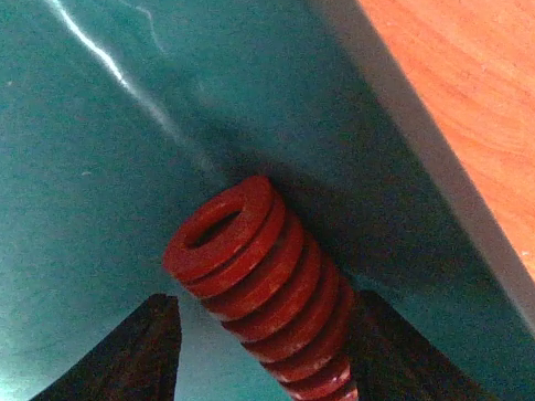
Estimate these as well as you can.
Operator: the large spring how wide
Robot: 26 millimetres
Operator: Distance of the teal tray from the lens?
Robot: 92 millimetres
Operator: Okay, and how long is the large spring?
Robot: 46 millimetres
Operator: How far away does the large spring sit from the point where this was shot?
Robot: 84 millimetres
